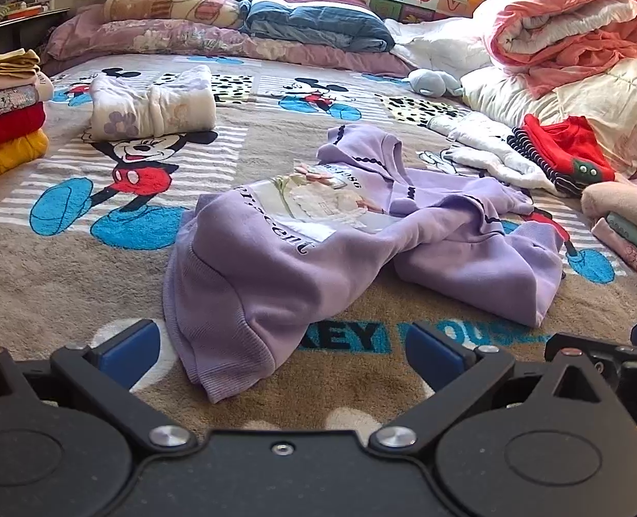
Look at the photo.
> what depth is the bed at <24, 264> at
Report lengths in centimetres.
around 29.2 cm
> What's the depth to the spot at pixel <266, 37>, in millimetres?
around 1224 mm
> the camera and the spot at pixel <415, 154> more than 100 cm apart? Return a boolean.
false
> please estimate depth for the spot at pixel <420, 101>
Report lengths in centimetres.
around 102.4 cm
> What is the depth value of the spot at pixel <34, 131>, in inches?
around 17.4 in
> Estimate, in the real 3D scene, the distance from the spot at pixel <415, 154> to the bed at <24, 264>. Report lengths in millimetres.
around 627 mm
